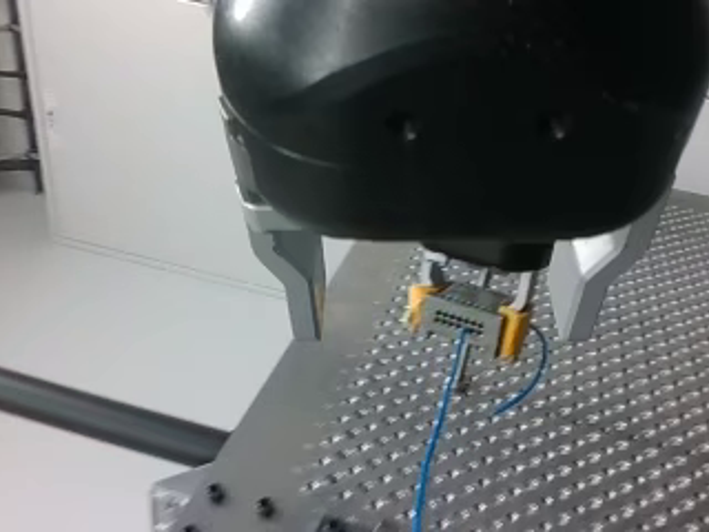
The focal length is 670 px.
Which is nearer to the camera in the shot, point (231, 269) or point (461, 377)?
point (461, 377)

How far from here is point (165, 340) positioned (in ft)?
5.22

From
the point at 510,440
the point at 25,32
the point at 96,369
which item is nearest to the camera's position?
the point at 510,440

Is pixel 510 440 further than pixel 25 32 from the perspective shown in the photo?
No

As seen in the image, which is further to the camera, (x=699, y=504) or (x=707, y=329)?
(x=707, y=329)

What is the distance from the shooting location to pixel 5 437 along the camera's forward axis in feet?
4.30

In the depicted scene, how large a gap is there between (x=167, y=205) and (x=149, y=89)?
28.8 centimetres

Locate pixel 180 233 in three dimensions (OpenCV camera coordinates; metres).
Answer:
(-0.445, -0.082, 1.757)

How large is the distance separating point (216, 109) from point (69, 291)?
23.28 inches

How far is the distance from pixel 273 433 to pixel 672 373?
331 millimetres

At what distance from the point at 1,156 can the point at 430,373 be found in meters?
1.95

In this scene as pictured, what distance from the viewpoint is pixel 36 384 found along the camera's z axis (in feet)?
1.61

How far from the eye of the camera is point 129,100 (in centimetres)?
160.4

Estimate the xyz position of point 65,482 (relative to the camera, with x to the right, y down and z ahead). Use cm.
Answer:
(-52.3, 39.3, 124.3)

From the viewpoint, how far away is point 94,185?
5.749ft

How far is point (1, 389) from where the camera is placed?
1.607ft

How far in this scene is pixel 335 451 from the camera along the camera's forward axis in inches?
16.95

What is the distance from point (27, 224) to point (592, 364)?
5.927 ft

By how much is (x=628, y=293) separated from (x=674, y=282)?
0.07 metres

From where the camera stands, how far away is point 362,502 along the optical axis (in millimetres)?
398

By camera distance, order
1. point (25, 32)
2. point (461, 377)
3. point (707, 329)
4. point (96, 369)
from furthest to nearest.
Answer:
point (25, 32) → point (96, 369) → point (707, 329) → point (461, 377)

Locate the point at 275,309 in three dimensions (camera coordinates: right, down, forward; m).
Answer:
(-0.203, 0.112, 1.747)

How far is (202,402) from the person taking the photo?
4.740ft
